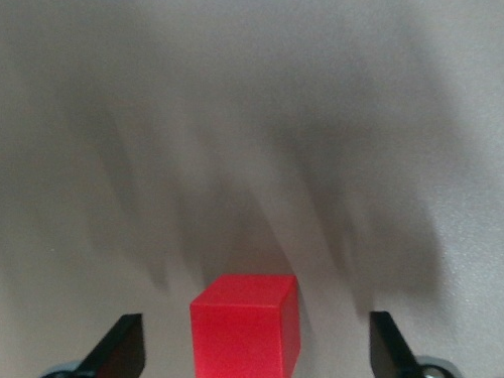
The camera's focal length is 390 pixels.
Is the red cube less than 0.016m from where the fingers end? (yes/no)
No.

